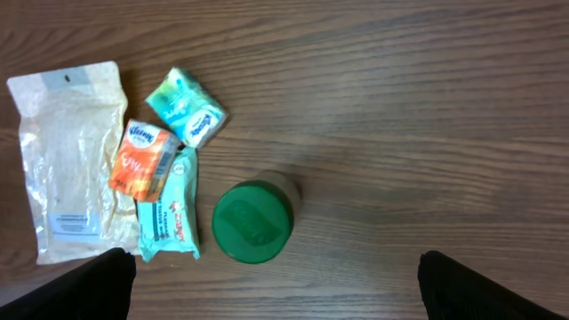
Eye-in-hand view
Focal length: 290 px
The barcode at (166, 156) is not as close as the green lid to which side edge of the photo, left or right?

right

If the arm must stay on the far side of the barcode from the green lid, which side of the barcode should it be on, right or left?

left

If the photo is revealed on screen with an upward wipe, which of the barcode or the green lid shows up first?

the green lid

If air were blown at the small orange carton at (148, 146) from the outside inward toward the photo's middle, which way would the small orange carton at (148, 146) be pushed, right or left?

right

